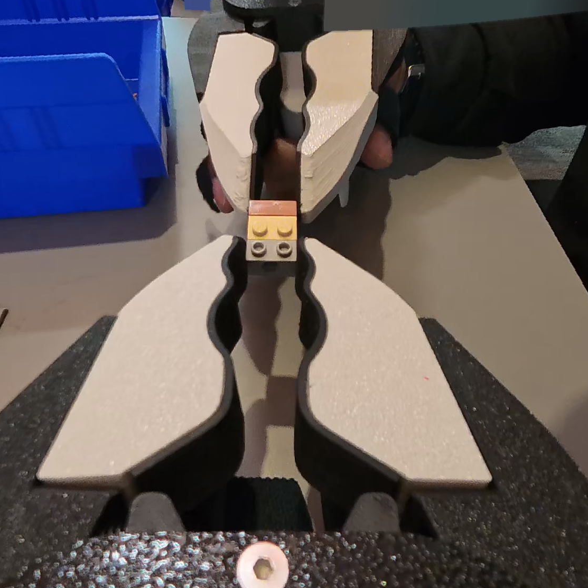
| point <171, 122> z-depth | 344 millimetres |
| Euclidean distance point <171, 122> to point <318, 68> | 220 millimetres |
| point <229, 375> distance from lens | 79 millimetres |
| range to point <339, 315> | 95 millimetres |
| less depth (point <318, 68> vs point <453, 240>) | point <318, 68> |
